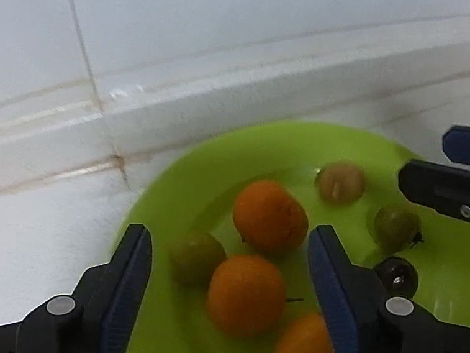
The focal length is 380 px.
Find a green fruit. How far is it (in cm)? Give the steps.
Pixel: (197, 254)
Edges: (178, 282), (210, 234)
Size in pixels = sqrt((210 - 178)**2 + (282 - 234)**2) = 58 px
Real size ~ 2.9 cm
Depth = focal length * real size / size in pixels = 380 * 2.9 / 58 = 19.0 cm
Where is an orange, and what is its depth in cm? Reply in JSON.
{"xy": [246, 296], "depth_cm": 15.7}
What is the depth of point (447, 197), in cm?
12.3
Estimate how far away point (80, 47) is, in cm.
21.2
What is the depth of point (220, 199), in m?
0.225
